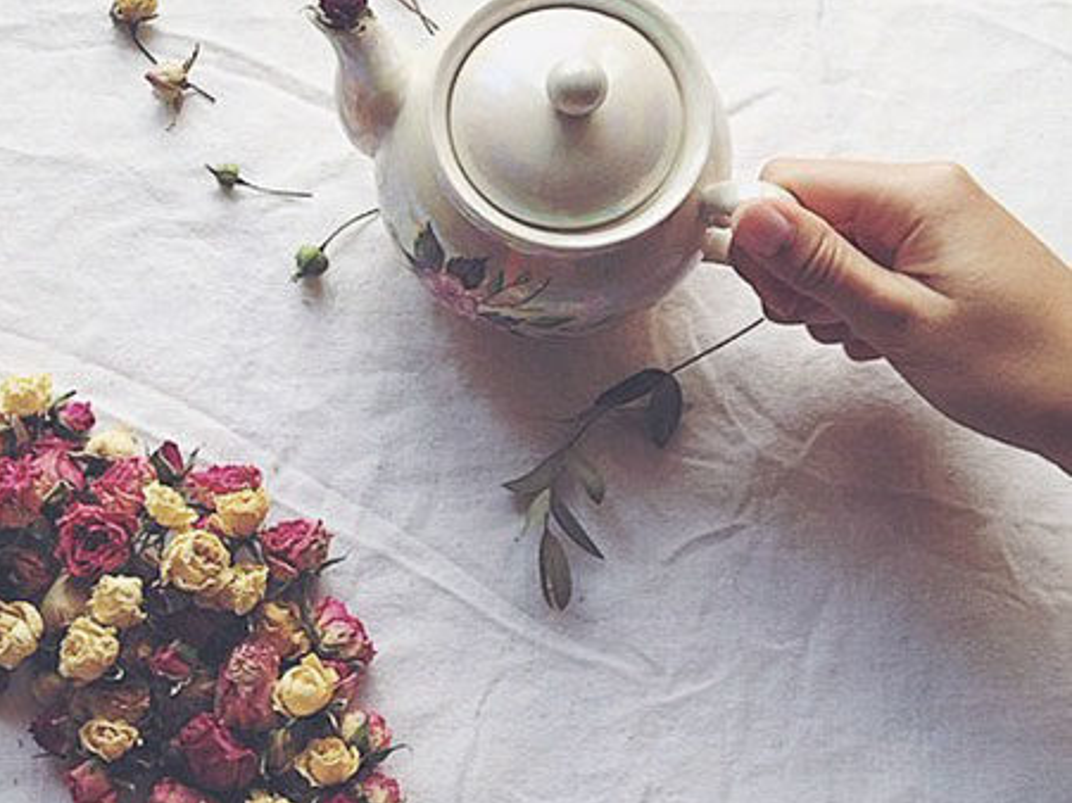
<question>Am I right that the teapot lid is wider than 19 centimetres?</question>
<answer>No</answer>
